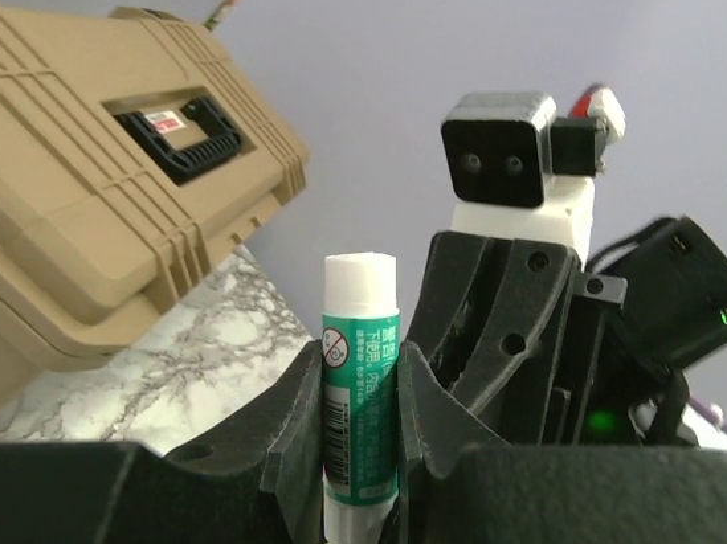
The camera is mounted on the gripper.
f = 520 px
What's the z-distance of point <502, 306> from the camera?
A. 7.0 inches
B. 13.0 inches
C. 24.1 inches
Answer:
A.
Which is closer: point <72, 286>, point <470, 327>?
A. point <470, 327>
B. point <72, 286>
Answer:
A.
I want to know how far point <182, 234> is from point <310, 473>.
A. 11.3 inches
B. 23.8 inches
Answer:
A.
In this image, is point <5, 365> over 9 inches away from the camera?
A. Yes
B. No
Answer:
A.
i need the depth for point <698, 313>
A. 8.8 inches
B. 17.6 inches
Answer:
A.
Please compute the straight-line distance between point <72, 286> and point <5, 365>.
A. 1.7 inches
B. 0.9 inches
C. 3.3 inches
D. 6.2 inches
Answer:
C.
